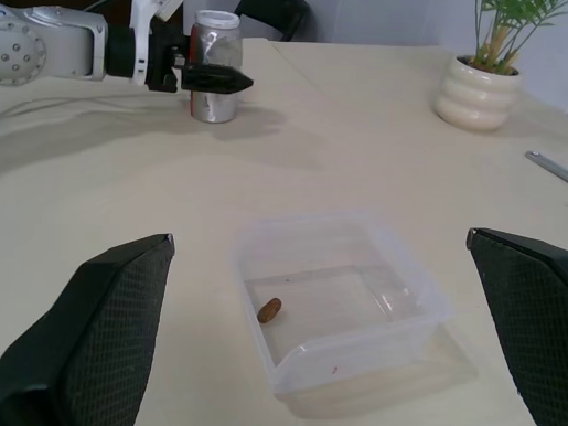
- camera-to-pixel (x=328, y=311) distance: 11.4 inches.
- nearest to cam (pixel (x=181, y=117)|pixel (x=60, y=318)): Pixel (x=60, y=318).
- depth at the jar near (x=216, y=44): 17.3 inches.
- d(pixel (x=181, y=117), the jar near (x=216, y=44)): 3.6 inches.
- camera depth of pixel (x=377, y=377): 10.0 inches.
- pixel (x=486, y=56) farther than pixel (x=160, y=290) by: 19.1 inches.
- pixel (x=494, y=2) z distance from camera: 20.7 inches.
